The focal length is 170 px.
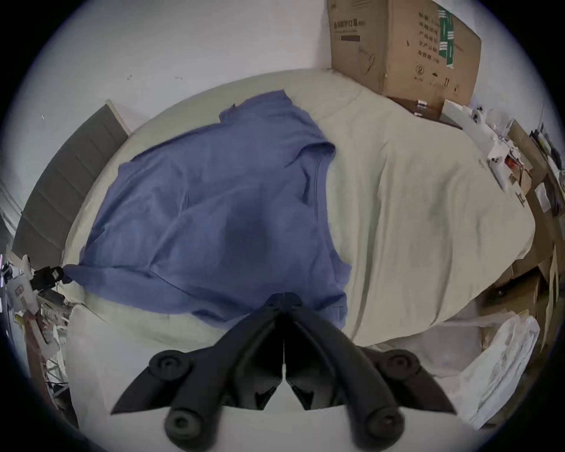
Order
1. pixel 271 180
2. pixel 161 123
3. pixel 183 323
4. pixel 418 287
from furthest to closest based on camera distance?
pixel 161 123, pixel 271 180, pixel 183 323, pixel 418 287

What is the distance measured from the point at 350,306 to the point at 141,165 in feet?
1.834

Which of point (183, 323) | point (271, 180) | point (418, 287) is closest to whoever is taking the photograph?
point (418, 287)

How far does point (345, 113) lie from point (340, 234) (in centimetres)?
31.2

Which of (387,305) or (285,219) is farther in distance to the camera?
(285,219)

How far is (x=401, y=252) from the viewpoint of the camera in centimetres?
15.5

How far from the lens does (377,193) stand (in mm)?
195

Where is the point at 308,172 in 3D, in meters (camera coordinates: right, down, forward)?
(0.037, -0.076, 0.227)

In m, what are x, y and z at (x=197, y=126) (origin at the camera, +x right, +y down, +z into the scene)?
(-0.248, -0.292, 0.394)

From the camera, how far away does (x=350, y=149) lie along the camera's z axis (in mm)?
242

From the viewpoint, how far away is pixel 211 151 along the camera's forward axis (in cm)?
29.5

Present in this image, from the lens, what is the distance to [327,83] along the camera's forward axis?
0.463m

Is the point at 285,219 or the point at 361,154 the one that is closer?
the point at 285,219

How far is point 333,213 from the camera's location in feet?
0.627

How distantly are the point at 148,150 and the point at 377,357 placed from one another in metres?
0.657

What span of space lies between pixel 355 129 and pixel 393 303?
0.304 metres

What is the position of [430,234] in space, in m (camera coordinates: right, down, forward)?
(0.185, 0.011, 0.156)

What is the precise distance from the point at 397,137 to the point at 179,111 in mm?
873

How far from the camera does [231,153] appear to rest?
277 millimetres

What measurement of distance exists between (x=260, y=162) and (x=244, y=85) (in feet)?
2.193

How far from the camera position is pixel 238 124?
320mm

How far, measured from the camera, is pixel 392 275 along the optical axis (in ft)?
0.479
